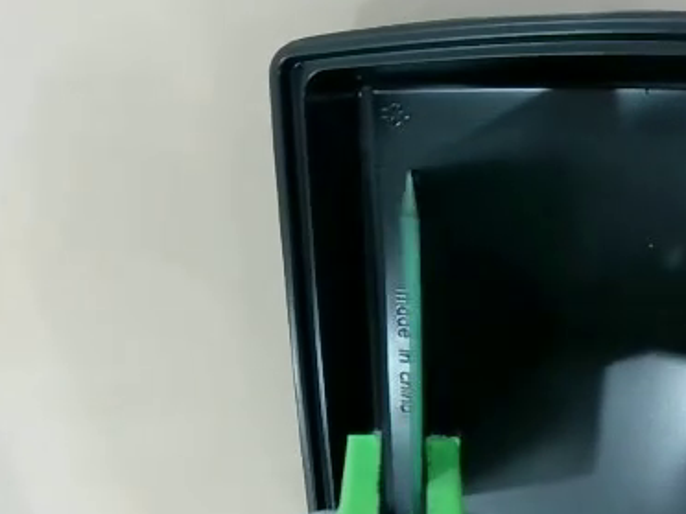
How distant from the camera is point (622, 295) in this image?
169 millimetres

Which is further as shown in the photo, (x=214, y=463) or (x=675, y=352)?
(x=214, y=463)

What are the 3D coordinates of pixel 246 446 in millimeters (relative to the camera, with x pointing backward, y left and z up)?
(-273, 42, -81)

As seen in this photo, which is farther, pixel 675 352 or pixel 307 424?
pixel 307 424

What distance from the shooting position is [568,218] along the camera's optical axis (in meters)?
0.173

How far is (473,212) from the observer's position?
0.189 metres

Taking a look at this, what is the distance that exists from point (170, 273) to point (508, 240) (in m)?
0.150

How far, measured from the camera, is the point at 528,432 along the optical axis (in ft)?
0.639

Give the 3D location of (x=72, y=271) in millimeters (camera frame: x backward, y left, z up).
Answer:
(-318, 138, -6)

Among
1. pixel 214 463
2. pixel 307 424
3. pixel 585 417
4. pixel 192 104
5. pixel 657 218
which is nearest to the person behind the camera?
pixel 657 218

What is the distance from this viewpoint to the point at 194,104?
0.802 ft

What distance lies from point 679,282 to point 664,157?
0.034m

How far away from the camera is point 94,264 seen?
304 mm

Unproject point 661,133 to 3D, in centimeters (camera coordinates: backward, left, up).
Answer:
(-15.3, -8.1, 3.3)

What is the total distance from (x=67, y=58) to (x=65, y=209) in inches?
2.93

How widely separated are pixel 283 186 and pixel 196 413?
0.468 ft

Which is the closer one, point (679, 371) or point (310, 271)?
point (679, 371)

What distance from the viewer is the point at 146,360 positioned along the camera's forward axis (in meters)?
0.298

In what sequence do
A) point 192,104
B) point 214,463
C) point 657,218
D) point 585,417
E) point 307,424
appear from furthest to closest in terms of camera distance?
point 214,463 → point 192,104 → point 307,424 → point 585,417 → point 657,218

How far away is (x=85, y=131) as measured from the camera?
28.7 centimetres

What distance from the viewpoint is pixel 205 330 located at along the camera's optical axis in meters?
0.269

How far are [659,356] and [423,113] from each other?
0.097 m

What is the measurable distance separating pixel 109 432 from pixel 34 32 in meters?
0.214
